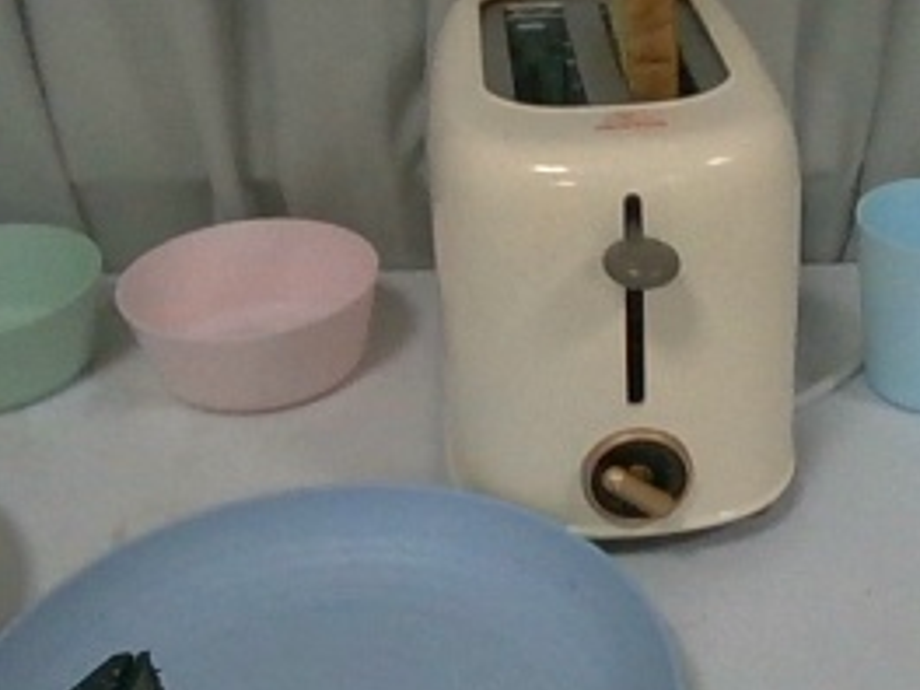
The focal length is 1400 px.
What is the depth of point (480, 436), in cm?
50.8
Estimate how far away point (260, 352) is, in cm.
59.4
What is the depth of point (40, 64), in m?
0.66
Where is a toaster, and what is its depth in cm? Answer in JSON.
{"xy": [613, 229], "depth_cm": 45.3}
